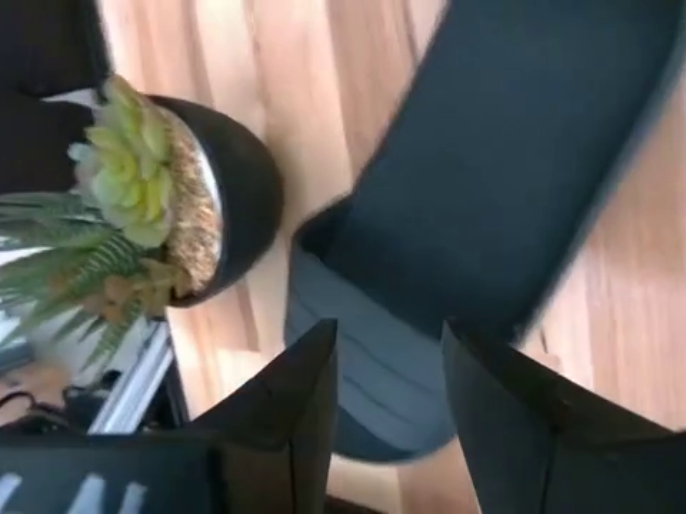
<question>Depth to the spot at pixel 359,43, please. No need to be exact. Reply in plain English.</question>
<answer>Along the camera's viewing axis, the spot at pixel 359,43 is 22 cm out.</answer>
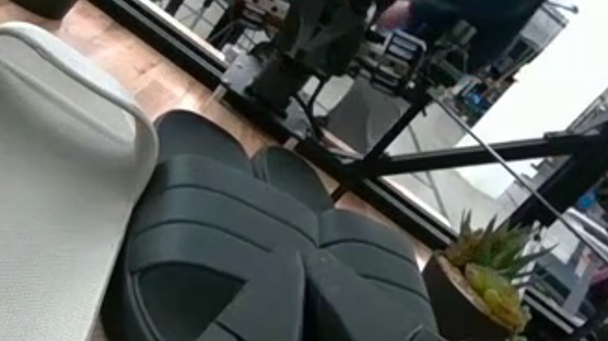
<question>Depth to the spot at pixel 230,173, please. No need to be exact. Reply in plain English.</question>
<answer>Along the camera's viewing axis, the spot at pixel 230,173 is 31 cm out.</answer>
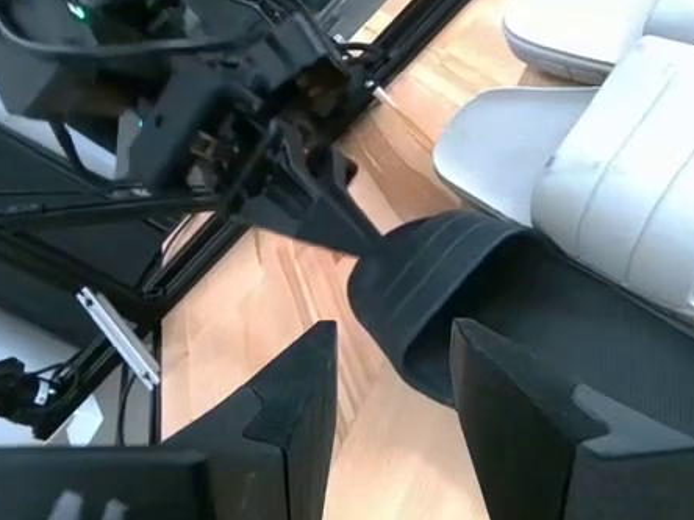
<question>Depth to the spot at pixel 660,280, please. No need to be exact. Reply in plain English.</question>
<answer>Along the camera's viewing axis, the spot at pixel 660,280 is 20 cm out.</answer>
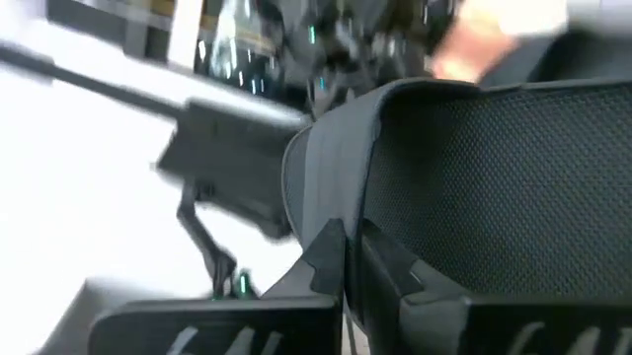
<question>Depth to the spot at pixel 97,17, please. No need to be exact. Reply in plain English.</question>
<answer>Along the camera's viewing axis, the spot at pixel 97,17 is 310 cm out.</answer>
